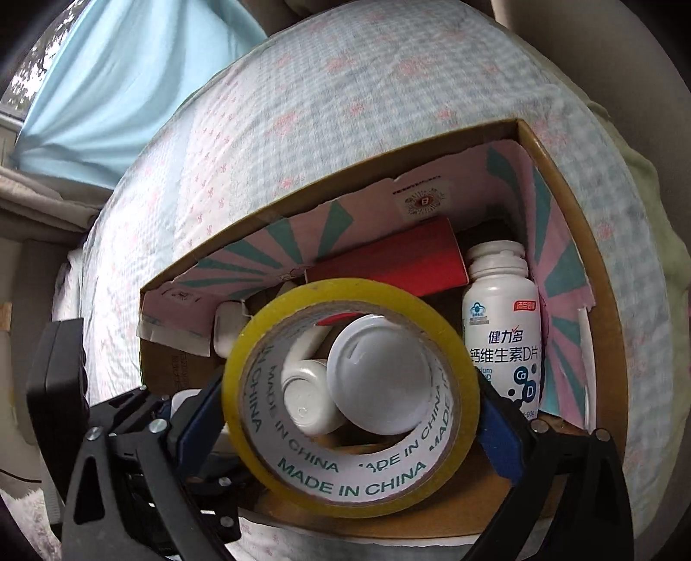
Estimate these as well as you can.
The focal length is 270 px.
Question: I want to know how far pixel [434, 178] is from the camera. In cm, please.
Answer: 11.5 centimetres

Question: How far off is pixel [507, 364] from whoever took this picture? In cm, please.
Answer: 11.2 centimetres

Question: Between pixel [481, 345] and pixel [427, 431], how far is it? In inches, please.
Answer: 2.1 inches

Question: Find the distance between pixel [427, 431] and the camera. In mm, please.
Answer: 106 millimetres

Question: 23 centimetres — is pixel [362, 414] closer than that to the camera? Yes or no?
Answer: yes

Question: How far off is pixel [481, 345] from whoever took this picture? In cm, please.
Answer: 12.3 centimetres

